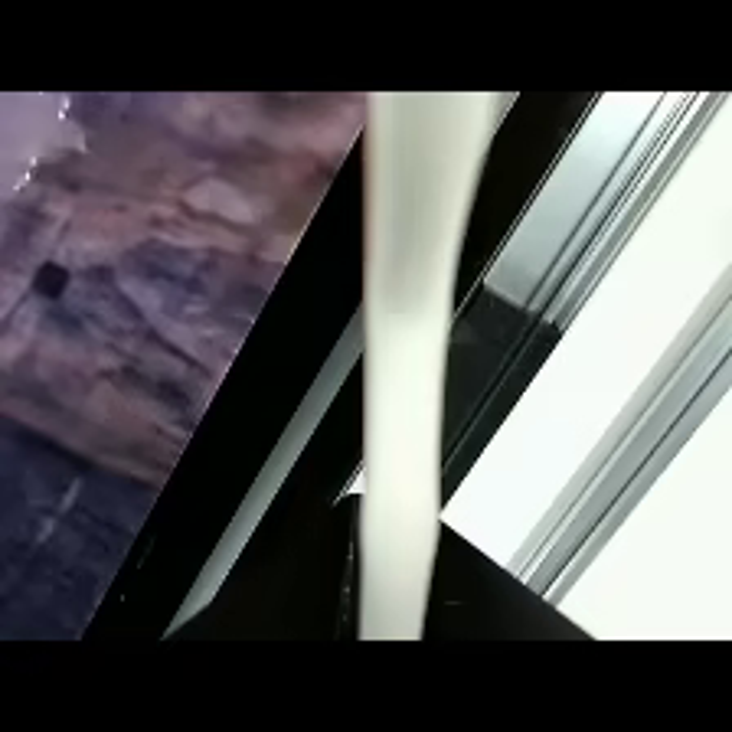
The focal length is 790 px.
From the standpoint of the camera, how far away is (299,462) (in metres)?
0.39

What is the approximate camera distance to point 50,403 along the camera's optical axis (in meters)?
0.37

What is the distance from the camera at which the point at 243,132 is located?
32.6 cm

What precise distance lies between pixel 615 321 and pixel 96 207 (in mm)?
229

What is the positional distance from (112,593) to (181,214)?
0.20 m

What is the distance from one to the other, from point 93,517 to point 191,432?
0.227 feet

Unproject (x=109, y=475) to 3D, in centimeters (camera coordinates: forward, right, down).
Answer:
(38.2, -11.6, 4.6)

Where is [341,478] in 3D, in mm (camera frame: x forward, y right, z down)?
(384, -2, 47)

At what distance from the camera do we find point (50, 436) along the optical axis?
14.87 inches

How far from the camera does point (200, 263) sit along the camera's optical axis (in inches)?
13.58

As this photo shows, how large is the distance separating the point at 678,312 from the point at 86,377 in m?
0.26

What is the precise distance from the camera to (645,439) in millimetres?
335

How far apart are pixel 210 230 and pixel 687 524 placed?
24.6 centimetres

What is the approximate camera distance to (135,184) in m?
0.34

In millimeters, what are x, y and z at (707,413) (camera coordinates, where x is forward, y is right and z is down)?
(327, 152, 13)

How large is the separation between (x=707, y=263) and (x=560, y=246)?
0.190ft

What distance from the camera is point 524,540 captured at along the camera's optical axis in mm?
355

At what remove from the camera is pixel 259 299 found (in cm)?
35.2
